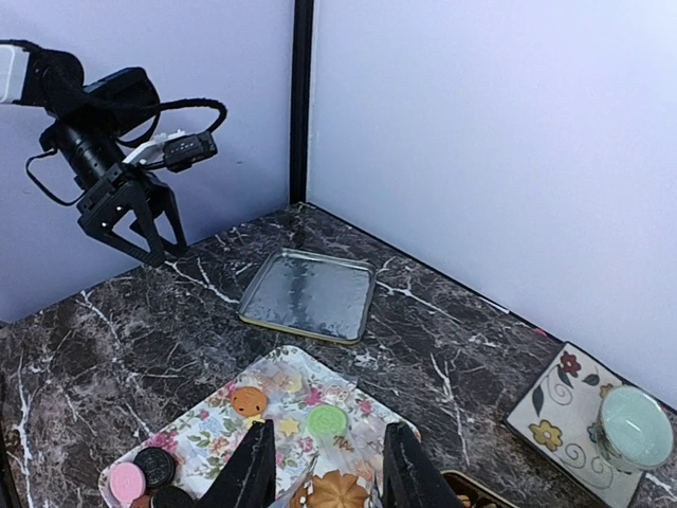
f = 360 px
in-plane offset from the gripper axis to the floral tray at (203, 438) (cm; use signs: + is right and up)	[-13.7, -24.1]
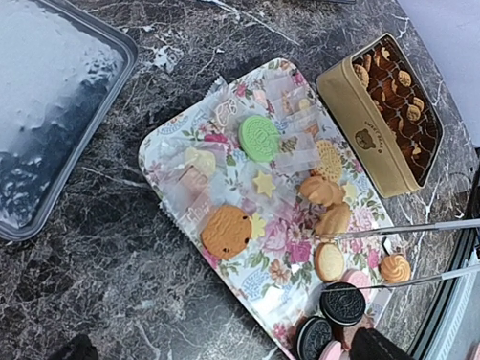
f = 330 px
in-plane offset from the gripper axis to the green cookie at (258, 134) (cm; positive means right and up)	[3.2, 0.5]
